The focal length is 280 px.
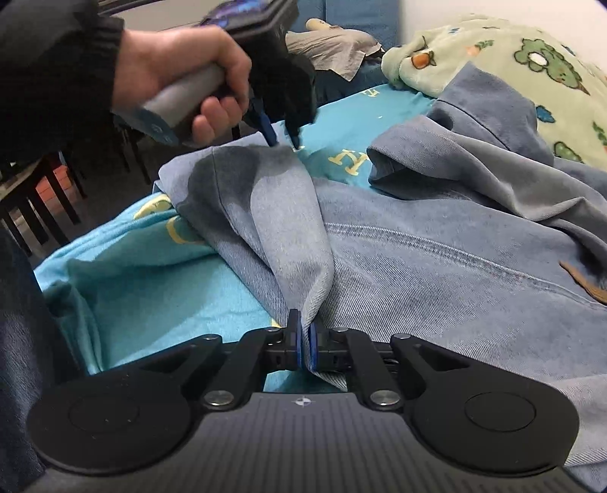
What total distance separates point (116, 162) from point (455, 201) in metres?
1.654

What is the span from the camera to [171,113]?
146 mm

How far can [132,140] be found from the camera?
1.157 m

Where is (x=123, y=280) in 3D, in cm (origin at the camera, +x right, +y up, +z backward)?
(-14.7, -2.6, -19.4)

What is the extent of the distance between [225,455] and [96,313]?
198 mm

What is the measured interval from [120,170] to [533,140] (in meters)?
1.719

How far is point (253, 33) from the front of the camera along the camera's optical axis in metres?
0.159

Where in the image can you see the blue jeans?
(436,273)

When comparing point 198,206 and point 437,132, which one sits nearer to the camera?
point 437,132

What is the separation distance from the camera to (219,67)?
0.524 feet

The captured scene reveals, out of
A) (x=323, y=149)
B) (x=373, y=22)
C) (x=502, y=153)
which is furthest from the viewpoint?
(x=373, y=22)

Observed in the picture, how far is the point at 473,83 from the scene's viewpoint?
0.214 metres

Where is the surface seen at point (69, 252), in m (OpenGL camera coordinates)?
(-0.248, -0.005, -0.221)

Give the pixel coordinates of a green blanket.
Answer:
(531, 65)

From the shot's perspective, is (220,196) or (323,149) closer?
(220,196)

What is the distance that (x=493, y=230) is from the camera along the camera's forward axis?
0.179 m

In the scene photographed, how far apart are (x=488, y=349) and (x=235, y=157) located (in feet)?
0.826

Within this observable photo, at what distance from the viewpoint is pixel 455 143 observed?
192 millimetres

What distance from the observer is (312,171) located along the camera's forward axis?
29.9 cm
